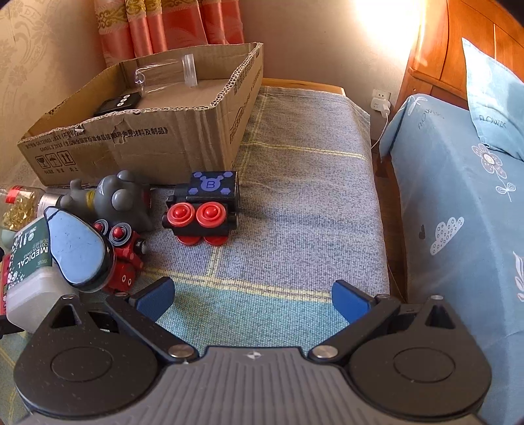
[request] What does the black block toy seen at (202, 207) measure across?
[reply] ~4.9 cm
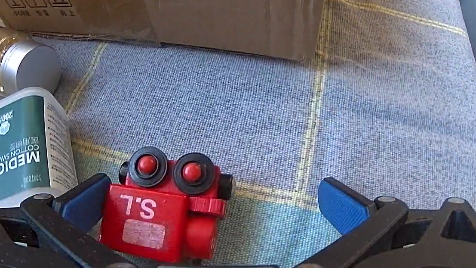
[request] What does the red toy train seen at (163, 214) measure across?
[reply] ~4.6 cm
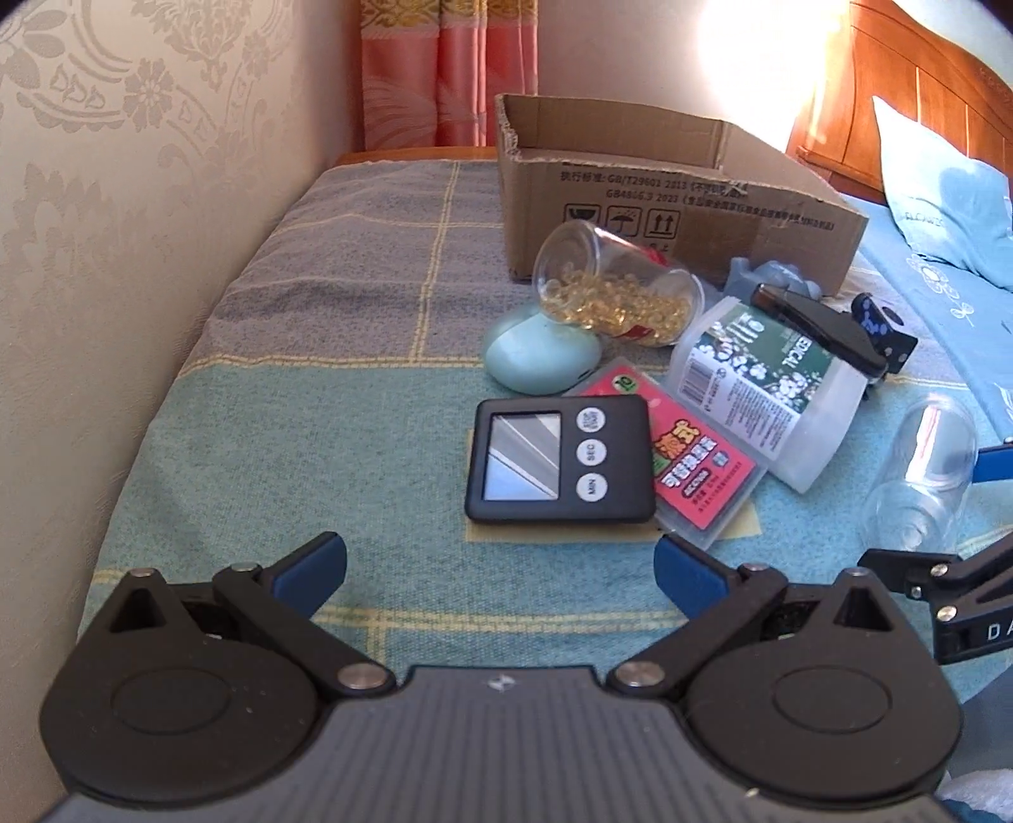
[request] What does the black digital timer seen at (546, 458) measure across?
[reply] ~6.7 cm
